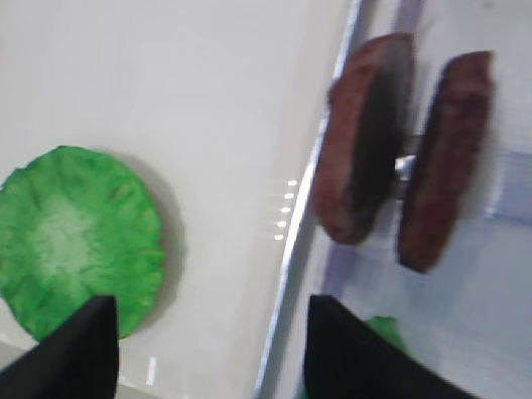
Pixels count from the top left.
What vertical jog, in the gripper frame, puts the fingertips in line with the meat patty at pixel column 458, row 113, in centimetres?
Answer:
up by 4.3 cm
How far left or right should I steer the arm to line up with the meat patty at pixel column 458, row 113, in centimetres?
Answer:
right by 8.2 cm
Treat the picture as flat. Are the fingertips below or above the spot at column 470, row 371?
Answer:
above
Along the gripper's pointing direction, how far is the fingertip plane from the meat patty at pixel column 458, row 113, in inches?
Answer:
~2.4 in
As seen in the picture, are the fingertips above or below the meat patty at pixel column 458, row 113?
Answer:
below
